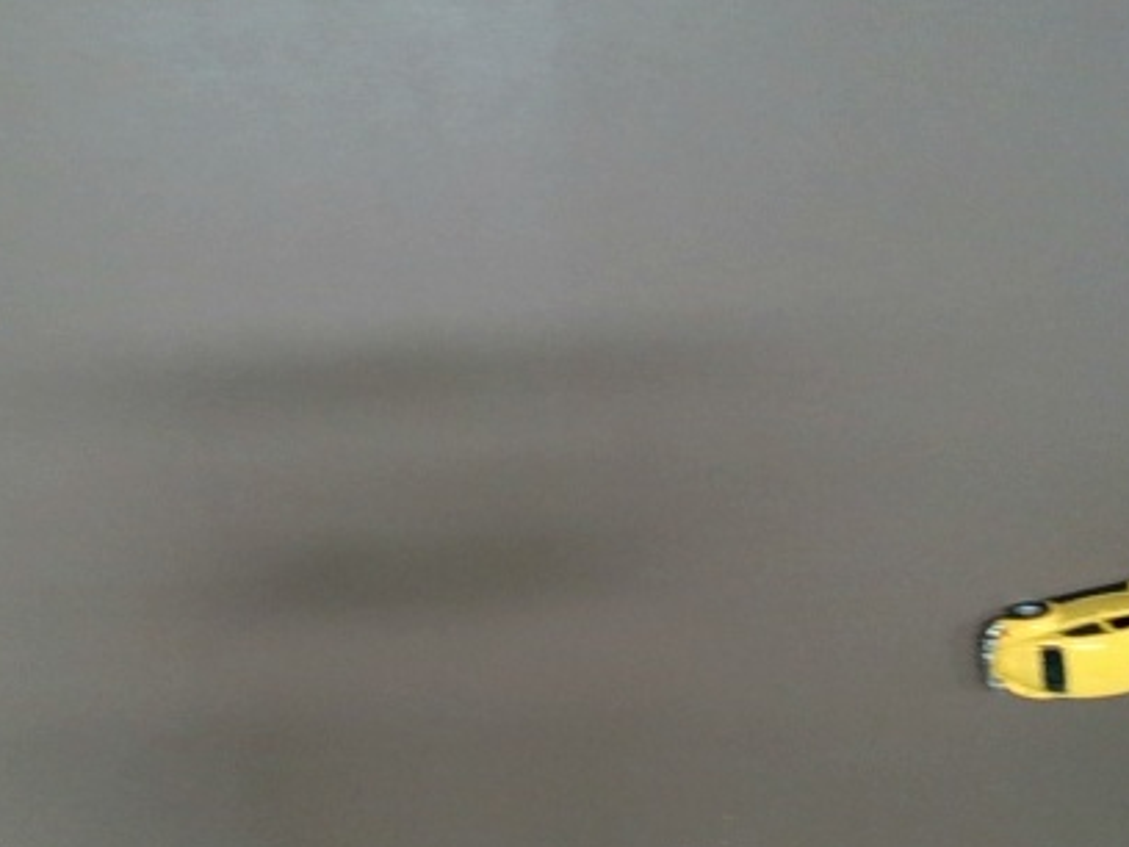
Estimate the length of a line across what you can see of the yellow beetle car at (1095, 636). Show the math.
True size ≈ 5.2 cm
Edges: (1085, 590), (1109, 695)
Size in pixels = sqrt((1109 - 1085)^2 + (695 - 590)^2) = 108 px
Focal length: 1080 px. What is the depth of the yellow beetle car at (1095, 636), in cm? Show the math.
Depth = focal length * true size / size in pixels = 1080 * 5.2 / 108 = 52.0 cm
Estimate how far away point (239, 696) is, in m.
0.549
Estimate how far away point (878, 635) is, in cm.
54.3
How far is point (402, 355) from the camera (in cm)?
50.0
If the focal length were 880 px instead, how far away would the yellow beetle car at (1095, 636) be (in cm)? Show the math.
Depth = focal length * true size / size in pixels = 880 * 5.2 / 108 = 42.4 cm
